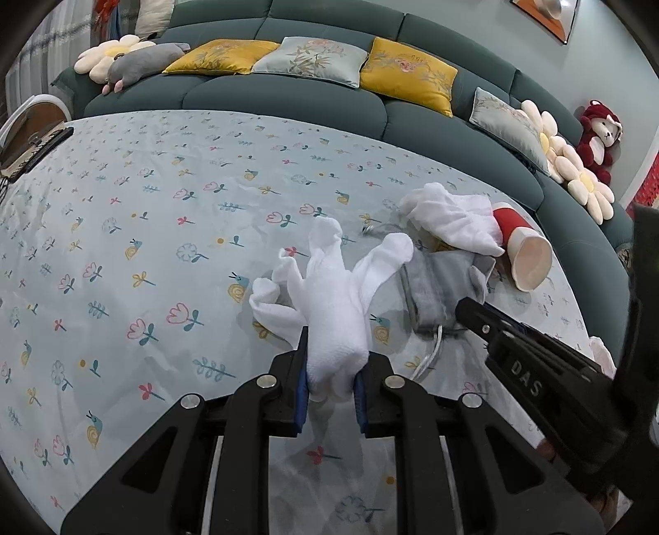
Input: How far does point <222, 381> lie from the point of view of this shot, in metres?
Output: about 0.115 m
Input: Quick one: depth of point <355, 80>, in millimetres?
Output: about 749 mm
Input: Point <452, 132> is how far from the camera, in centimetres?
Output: about 70.5 cm
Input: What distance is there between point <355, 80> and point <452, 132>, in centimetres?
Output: about 40.1 cm
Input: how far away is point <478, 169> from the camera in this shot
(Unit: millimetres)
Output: about 698 mm
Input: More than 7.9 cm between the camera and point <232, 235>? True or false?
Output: true
